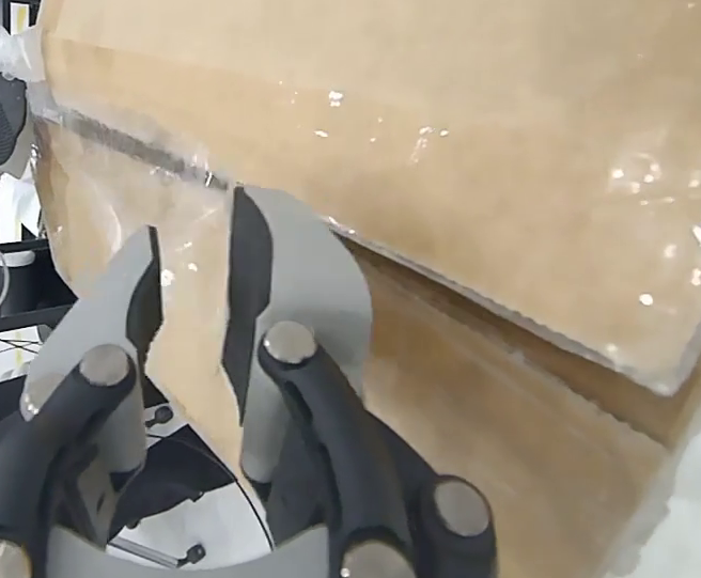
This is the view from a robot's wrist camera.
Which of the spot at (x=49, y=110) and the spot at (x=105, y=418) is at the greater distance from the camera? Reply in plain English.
My answer is the spot at (x=49, y=110).
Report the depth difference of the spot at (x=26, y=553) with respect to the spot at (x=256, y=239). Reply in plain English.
Depth difference is -4.6cm.
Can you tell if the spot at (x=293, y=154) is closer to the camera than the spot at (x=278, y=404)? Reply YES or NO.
NO
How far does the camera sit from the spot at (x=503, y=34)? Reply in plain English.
It's 11.5cm away.
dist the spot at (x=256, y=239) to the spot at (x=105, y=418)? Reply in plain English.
About 4.4cm apart.
